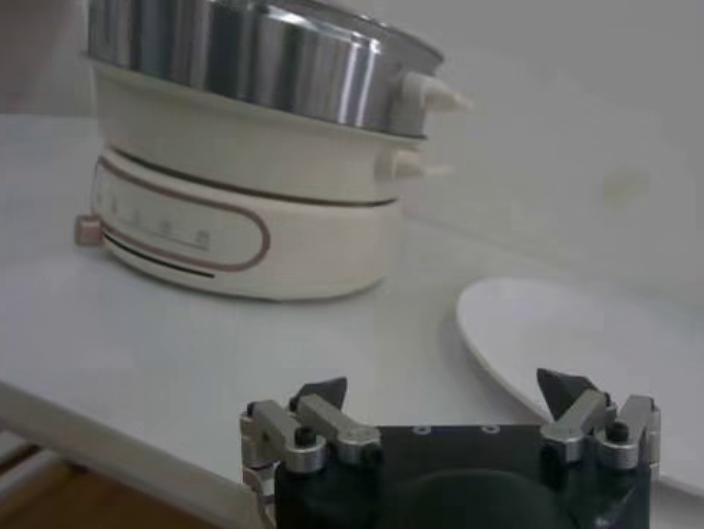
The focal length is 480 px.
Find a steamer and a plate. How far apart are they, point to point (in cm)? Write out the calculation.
Steamer: at (247, 144), depth ≈ 32.4 cm
Plate: at (635, 374), depth ≈ 42.2 cm
Difference in the image plane ≈ 35.9 cm
Depth difference = 42.2 − 32.4 = 9.8 cm
Distance = √(difference in the image plane² + depth difference²) = √(35.9² + 9.8²) = 37.2 cm
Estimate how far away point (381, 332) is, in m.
0.39
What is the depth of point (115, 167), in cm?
35.4
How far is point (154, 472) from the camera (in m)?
0.23
